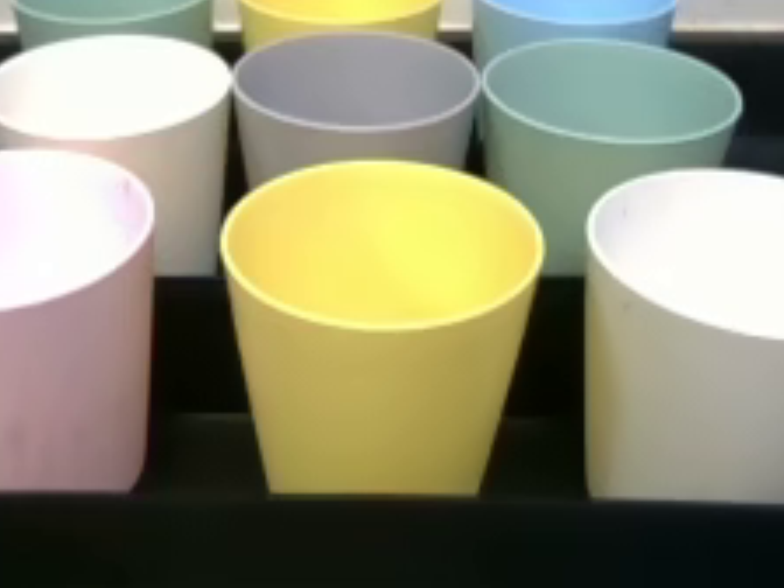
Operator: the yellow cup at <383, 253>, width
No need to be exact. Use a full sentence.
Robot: A gripper closing on the yellow cup at <383, 253> needs an opening of about 7 cm.
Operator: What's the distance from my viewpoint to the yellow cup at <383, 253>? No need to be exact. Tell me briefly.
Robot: The depth at the yellow cup at <383, 253> is 31 cm.
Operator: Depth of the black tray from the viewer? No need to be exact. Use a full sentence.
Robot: In this image, the depth of the black tray is roughly 28 cm.
